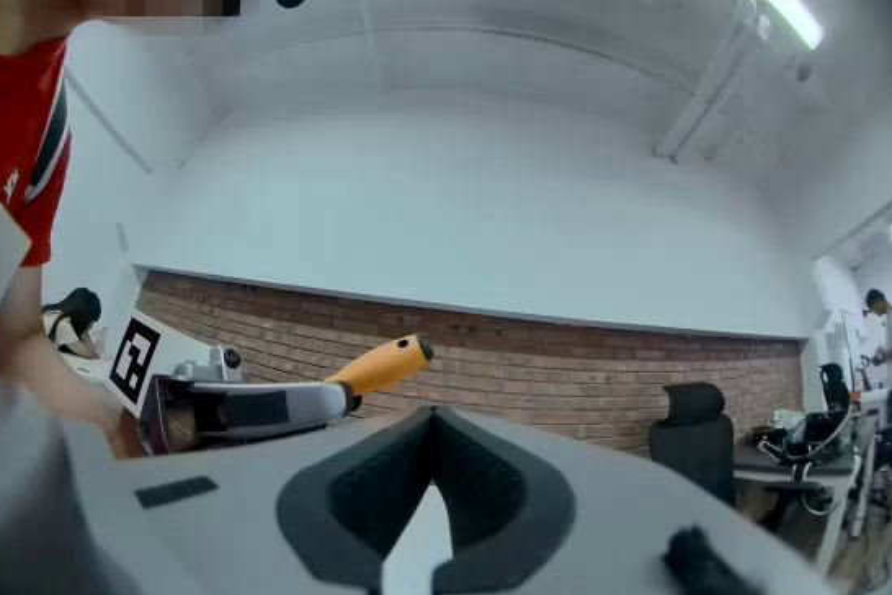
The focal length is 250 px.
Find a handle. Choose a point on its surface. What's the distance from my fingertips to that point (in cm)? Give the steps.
Where the fingertips would meet: pixel (416, 403), depth ≈ 10.7 cm
Handle: pixel (388, 365), depth ≈ 15.2 cm
Forward = object depth - fingertip depth = 15.2 - 10.7 = 4.5 cm
Right of the fingertips ≈ -2.1 cm
Down from the fingertips ≈ -0.3 cm
Distance = √(forward² + right² + down²) = √(4.5² + (-2.1)² + (-0.3)²) = 5.0 cm
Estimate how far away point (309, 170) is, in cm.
128.6
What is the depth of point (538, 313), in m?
0.94
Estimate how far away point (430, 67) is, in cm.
145.9
